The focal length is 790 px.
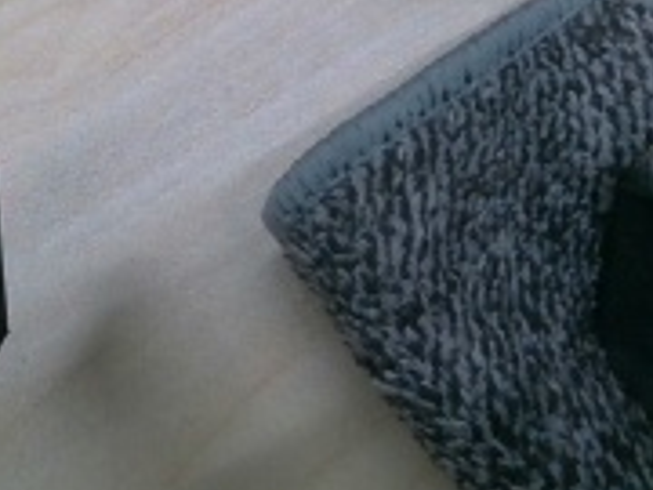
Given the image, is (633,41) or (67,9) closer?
(633,41)

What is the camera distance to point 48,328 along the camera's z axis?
0.376 feet

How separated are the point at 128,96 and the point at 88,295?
1.26 inches

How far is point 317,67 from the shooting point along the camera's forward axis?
0.397 ft

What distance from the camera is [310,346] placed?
113mm

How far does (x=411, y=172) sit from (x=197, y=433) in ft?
0.15

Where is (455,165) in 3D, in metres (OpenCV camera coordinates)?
(0.015, -0.010, 0.098)

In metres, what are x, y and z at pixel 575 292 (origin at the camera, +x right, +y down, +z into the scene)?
(0.029, 0.005, 0.098)

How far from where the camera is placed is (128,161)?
11.9 centimetres

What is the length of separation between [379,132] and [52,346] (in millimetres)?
57

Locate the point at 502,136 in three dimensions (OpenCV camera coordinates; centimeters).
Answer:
(2.1, -1.4, 9.9)

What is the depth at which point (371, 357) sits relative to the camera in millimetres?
94

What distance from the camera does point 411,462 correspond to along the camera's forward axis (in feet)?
0.36

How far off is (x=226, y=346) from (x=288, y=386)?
0.41 inches

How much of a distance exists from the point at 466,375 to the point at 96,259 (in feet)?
0.18

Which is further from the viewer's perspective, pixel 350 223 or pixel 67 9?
pixel 67 9

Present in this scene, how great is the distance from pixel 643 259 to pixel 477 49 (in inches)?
1.26

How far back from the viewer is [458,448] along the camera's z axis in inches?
3.63

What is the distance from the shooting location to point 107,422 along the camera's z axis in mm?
112

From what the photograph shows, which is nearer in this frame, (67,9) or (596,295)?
(596,295)

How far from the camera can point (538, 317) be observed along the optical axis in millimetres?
97
